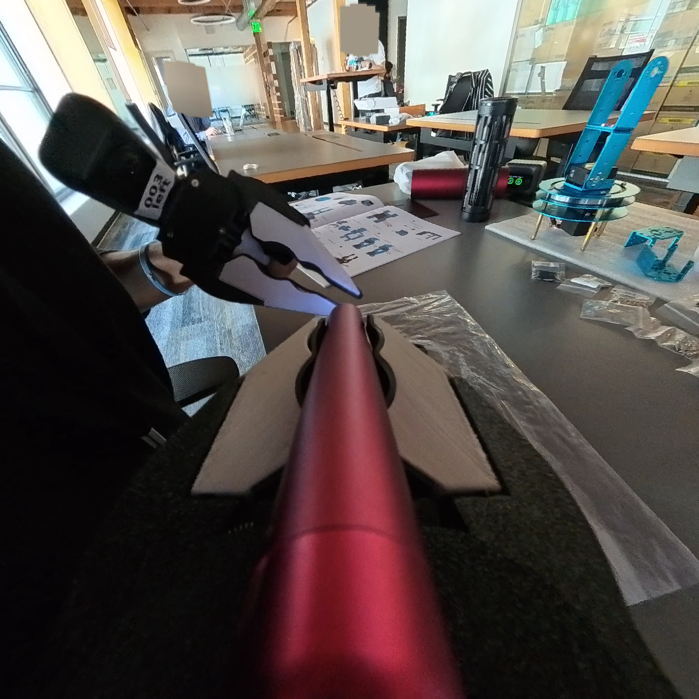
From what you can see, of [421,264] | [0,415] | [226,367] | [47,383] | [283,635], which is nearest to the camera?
[283,635]

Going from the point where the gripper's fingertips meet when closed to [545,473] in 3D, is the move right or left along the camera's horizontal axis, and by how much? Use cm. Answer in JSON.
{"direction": "right", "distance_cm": 4.5}

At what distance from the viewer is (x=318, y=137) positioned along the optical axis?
1699 millimetres

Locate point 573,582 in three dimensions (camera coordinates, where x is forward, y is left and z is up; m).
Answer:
(0.049, -0.037, -0.039)

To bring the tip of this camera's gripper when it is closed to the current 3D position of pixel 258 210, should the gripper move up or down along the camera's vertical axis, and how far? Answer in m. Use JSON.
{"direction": "up", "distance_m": 0.087}

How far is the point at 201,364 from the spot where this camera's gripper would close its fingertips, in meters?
0.411

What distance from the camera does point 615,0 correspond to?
3057 millimetres

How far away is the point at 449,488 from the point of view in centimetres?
6.3

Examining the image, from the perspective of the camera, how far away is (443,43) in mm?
4864

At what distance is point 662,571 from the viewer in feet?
0.525

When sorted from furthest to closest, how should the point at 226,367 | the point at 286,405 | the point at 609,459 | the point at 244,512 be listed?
the point at 226,367, the point at 609,459, the point at 286,405, the point at 244,512

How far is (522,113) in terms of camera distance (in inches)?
72.22

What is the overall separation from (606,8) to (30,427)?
5.541 meters

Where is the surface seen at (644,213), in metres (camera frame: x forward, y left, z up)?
(0.515, -0.518, 0.238)

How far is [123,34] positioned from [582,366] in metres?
8.078

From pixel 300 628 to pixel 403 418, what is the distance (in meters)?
0.048

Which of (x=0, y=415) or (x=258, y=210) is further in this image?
(x=258, y=210)

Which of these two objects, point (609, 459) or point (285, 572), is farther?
point (609, 459)

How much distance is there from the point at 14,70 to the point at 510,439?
507.2 cm

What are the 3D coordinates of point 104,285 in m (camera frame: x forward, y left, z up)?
(0.194, 0.162, 0.042)

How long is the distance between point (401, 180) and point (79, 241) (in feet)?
2.279

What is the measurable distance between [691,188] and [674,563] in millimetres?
1389

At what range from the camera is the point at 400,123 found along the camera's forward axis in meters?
2.448

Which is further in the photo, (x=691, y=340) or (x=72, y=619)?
(x=691, y=340)

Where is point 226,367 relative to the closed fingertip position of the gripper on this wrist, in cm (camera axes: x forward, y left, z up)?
(32.6, 20.0, -4.5)

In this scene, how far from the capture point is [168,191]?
0.214m

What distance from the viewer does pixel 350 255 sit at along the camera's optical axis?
487 millimetres
